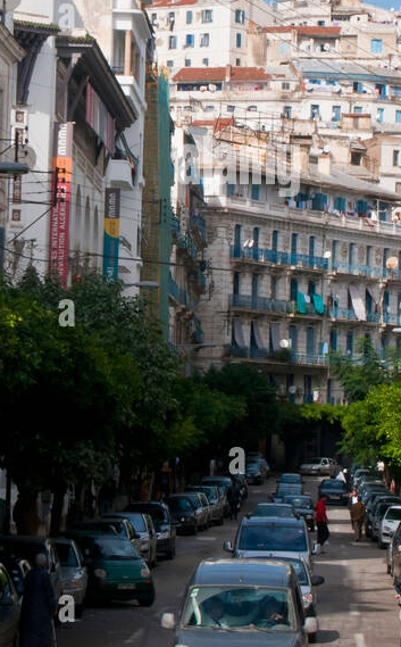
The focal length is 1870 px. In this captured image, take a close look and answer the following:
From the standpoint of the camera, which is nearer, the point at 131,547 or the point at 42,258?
the point at 131,547

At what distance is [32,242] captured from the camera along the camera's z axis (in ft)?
170

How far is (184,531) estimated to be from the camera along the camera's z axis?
62.5 metres

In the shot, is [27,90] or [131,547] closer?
[131,547]

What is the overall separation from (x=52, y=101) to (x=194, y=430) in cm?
1391

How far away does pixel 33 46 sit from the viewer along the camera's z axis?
5897 centimetres

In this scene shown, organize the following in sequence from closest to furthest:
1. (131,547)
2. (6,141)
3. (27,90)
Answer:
(131,547) → (6,141) → (27,90)

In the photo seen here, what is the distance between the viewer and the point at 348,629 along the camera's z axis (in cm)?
3387

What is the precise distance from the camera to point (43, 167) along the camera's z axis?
5856 cm

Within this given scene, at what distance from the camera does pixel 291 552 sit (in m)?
35.4

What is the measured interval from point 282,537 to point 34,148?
2343 centimetres

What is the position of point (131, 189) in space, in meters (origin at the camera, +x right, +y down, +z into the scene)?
(-2.89, -5.58, 77.76)

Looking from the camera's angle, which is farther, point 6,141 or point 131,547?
point 6,141

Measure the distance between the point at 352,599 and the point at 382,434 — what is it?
21.6 metres

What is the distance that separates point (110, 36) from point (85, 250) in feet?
41.7

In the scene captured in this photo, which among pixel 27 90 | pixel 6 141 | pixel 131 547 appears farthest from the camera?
pixel 27 90

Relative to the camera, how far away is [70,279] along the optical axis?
5949cm

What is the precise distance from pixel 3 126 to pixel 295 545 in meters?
18.5

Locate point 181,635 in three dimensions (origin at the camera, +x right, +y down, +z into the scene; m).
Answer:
(-0.22, 3.55, 21.63)

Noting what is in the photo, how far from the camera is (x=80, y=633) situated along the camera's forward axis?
31761mm

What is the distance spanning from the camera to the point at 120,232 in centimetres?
7737

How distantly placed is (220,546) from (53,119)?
14.4 m

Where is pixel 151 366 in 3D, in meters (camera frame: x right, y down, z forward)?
(-1.36, 1.19, 52.22)
